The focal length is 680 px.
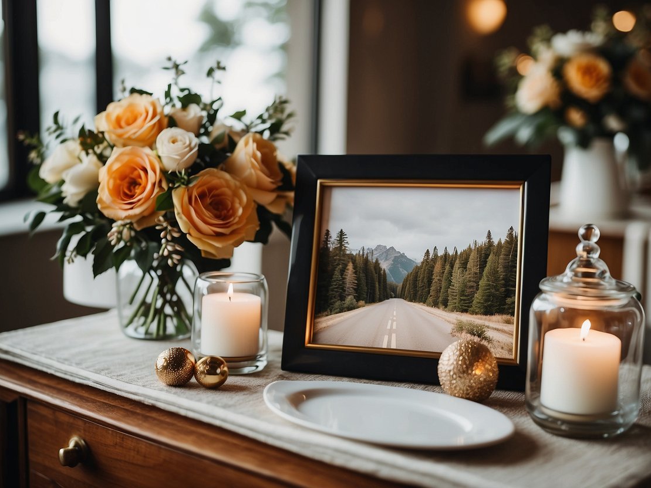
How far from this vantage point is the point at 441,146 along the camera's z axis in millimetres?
3167

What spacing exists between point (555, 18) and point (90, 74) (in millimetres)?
2982

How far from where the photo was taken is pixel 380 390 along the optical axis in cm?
83

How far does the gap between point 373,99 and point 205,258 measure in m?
1.67

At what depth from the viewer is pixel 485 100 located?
11.5 ft

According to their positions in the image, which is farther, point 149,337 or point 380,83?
point 380,83

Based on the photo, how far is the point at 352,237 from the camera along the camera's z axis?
0.93m

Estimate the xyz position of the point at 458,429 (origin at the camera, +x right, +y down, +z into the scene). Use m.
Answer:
(0.14, 0.20, 0.73)

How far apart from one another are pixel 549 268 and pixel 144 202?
5.99ft

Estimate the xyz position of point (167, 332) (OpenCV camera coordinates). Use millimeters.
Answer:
(-264, 148, 1131)

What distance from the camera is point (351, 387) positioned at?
2.73ft

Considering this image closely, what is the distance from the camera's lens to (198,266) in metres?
1.04

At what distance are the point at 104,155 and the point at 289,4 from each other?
159 cm

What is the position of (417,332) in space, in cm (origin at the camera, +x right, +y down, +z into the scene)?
(12, 12, 89)

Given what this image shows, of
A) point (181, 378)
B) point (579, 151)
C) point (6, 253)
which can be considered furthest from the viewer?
point (579, 151)

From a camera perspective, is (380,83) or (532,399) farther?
(380,83)

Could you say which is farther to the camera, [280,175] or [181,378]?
[280,175]

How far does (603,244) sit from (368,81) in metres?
1.05

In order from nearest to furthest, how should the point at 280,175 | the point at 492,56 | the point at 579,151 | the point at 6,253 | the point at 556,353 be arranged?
the point at 556,353 < the point at 280,175 < the point at 6,253 < the point at 579,151 < the point at 492,56

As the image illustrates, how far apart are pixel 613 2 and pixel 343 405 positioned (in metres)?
4.37

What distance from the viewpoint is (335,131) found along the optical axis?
2.45 metres

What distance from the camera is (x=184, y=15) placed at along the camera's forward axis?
220 cm

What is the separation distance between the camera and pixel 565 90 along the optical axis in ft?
7.39
